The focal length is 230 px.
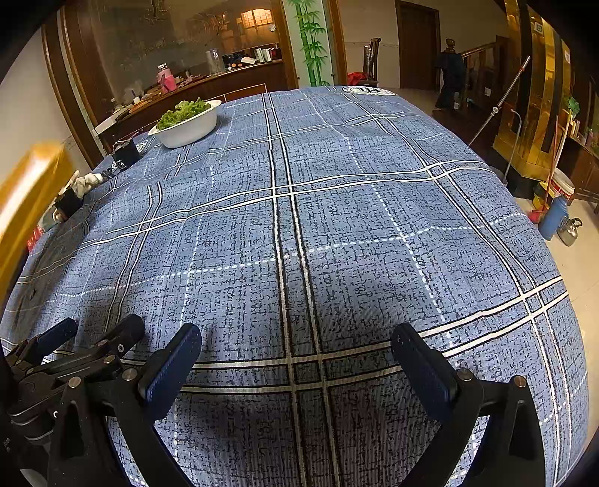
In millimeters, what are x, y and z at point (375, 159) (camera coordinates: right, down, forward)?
(85, -106, 218)

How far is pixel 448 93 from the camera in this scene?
1788mm

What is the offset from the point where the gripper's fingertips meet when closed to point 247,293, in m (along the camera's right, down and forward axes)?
(-0.032, -0.014, 0.013)

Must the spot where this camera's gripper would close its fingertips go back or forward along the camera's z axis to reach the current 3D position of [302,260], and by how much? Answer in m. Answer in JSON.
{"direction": "forward", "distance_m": 0.023}

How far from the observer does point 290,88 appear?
2.910 ft

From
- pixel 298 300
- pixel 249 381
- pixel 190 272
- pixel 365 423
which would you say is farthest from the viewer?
pixel 190 272

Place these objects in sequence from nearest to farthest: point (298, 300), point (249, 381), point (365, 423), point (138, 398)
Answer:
1. point (138, 398)
2. point (365, 423)
3. point (249, 381)
4. point (298, 300)

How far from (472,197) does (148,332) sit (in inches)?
11.27

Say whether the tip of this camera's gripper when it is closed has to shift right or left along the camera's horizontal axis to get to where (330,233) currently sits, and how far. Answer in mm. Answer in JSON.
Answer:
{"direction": "right", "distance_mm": 23}

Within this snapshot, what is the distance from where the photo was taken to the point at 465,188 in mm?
166

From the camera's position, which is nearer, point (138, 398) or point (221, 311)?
point (138, 398)

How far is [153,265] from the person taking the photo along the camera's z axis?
0.17 m

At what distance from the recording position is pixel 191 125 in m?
0.31

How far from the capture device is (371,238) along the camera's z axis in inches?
6.03

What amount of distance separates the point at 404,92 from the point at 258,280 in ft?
14.45

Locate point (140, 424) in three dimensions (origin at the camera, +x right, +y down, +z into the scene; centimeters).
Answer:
(-4.1, 4.3, 3.8)

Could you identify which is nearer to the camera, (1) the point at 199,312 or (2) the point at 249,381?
(2) the point at 249,381

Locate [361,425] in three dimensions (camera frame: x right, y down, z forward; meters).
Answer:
(0.031, 0.079, 0.085)

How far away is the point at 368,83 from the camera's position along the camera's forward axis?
166.9cm

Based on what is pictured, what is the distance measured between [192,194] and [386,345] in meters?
0.23

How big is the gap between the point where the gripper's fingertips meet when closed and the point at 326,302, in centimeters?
2.0

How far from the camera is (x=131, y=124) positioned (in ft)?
2.86

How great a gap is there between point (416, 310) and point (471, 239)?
0.08 m

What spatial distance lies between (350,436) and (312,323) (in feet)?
0.22

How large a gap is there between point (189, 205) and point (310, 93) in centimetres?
39.3

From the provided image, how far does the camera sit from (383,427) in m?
0.08

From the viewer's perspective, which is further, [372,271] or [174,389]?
[372,271]
